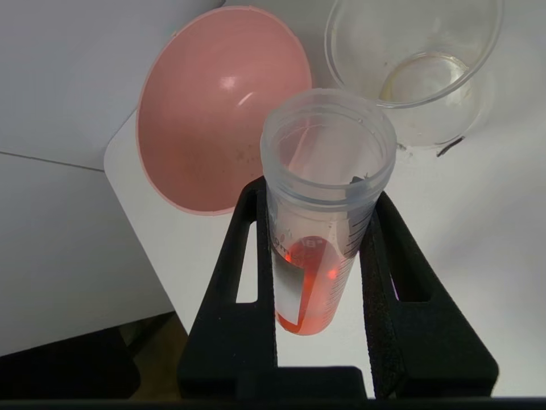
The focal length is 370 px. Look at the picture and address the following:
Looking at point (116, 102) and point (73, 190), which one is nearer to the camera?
point (116, 102)

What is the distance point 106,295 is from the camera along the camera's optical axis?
69.2 cm

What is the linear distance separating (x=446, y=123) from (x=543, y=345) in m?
0.157

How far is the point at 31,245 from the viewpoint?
46.7cm

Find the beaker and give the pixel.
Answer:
[414,62]

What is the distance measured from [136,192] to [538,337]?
14.60 inches

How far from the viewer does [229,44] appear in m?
0.291

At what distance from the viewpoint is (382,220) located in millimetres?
105

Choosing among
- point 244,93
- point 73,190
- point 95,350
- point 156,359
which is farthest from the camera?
point 156,359

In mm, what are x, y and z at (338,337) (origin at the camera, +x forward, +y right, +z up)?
(287, 52, -104)

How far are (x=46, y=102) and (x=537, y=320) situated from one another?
422mm

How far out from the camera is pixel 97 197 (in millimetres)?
475

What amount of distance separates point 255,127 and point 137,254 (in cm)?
42.4

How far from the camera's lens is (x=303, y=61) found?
0.228 meters

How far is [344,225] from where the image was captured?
10.0cm

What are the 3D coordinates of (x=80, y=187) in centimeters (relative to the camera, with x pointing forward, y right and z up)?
(44.1, -22.9, 2.2)

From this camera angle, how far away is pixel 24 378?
80.2 cm

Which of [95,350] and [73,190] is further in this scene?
[95,350]
